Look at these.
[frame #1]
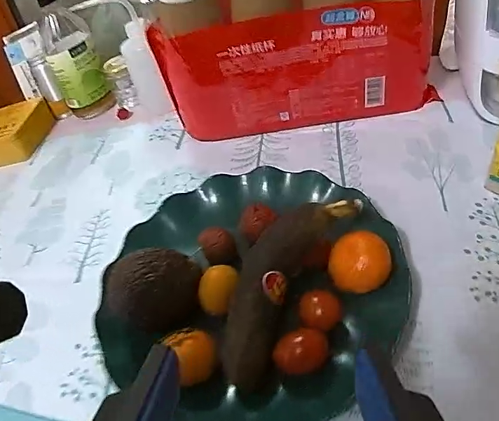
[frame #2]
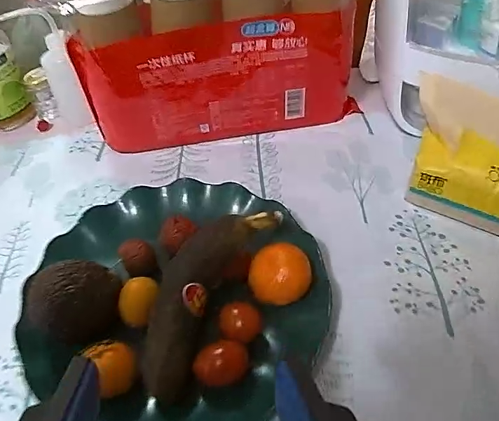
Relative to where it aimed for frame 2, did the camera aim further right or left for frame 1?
left
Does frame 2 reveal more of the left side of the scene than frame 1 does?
no
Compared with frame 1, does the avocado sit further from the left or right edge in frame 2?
right
